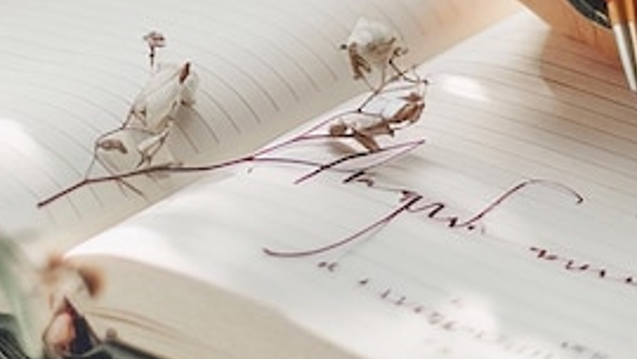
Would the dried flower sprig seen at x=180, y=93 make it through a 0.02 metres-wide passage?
No.
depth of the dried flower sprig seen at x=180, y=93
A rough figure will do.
26 inches.
